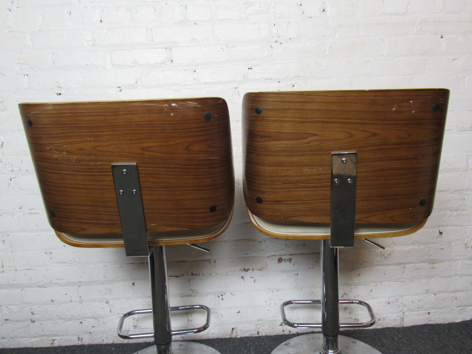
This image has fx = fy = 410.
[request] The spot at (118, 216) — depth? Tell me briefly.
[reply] Close to 0.90 metres.
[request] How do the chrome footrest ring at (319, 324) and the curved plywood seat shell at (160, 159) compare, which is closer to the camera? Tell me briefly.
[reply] Going with the curved plywood seat shell.
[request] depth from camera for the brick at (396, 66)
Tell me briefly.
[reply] Roughly 1.32 metres from the viewpoint.
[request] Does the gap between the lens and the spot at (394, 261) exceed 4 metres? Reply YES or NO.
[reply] NO.
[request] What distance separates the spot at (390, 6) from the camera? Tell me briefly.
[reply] Roughly 1.29 metres from the viewpoint.
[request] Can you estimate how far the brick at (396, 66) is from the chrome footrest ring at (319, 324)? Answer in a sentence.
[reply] It comes to 0.85 metres.
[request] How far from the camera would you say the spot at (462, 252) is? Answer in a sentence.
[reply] It's about 1.46 metres away.
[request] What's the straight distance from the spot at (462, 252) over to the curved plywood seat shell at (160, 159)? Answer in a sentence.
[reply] The distance is about 1.19 metres.
